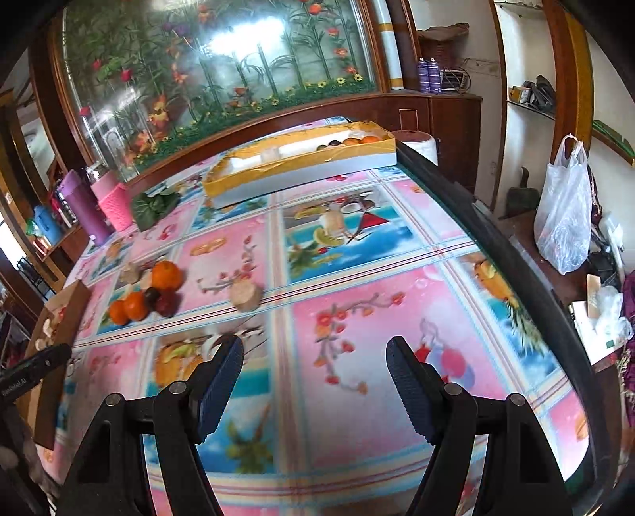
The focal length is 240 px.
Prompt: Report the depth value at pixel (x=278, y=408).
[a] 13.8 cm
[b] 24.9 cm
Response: [a] 13.8 cm

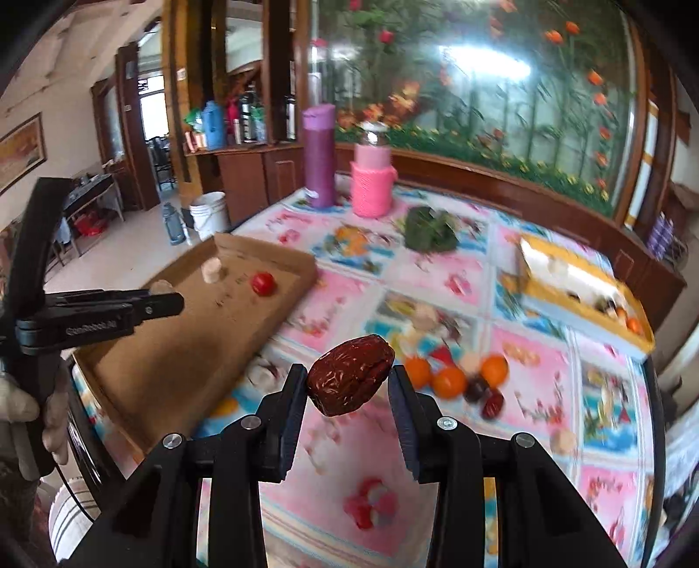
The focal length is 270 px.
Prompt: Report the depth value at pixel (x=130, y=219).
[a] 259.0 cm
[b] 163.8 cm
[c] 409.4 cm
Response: [a] 259.0 cm

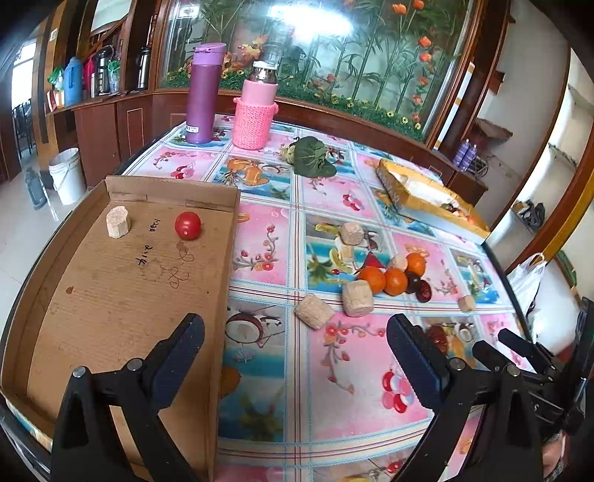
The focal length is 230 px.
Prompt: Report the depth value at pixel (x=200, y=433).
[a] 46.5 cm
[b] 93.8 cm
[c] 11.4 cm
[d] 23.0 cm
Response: [c] 11.4 cm

